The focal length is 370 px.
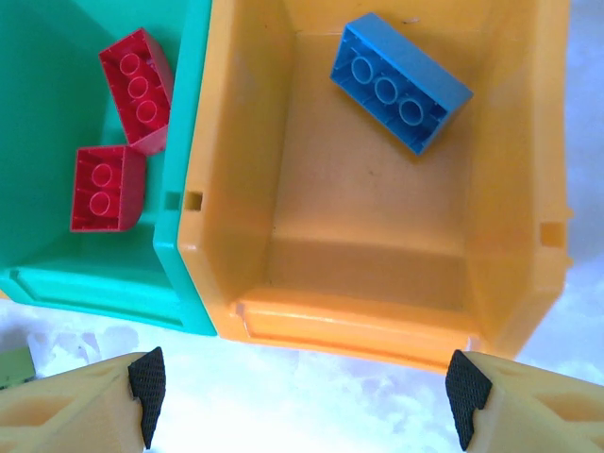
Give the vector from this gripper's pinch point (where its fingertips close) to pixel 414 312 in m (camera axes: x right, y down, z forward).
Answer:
(0.046, -0.001, 0.059)

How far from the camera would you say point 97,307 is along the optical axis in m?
0.186

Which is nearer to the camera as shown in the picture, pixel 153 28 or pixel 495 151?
pixel 495 151

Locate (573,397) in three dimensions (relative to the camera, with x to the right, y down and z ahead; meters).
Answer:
(0.052, 0.032, 0.070)

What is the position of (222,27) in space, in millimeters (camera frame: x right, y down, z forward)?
(-29, -74, 135)

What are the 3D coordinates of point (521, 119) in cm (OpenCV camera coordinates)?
(7.4, -3.7, 12.4)

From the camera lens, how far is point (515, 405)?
0.066 m

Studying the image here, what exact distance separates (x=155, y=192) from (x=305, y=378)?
137mm

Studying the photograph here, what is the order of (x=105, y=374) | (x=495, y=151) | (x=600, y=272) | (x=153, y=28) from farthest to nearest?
(x=153, y=28)
(x=600, y=272)
(x=495, y=151)
(x=105, y=374)

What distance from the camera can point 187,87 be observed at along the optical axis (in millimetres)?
137

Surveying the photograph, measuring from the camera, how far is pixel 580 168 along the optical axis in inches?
6.92

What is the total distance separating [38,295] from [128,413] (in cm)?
15.2

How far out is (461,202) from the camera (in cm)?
18.4

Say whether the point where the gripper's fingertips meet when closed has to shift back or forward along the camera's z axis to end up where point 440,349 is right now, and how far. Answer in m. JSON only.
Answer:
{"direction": "forward", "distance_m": 0.052}

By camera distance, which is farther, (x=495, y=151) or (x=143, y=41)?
(x=143, y=41)

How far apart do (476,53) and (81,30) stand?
21.9cm

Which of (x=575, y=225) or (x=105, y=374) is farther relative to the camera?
(x=575, y=225)

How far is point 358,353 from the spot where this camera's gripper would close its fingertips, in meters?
0.069

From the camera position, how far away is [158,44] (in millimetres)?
219

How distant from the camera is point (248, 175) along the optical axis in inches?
6.42

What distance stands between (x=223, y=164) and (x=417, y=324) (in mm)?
96

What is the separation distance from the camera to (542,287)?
0.108 meters

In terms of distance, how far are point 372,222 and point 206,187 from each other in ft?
0.311

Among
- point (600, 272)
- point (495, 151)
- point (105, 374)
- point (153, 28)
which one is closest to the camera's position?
point (105, 374)

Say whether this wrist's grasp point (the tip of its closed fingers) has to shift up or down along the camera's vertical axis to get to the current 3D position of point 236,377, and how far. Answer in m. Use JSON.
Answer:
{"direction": "down", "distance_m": 0.045}

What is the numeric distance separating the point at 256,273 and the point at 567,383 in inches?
5.31

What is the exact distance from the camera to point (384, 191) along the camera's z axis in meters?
0.193
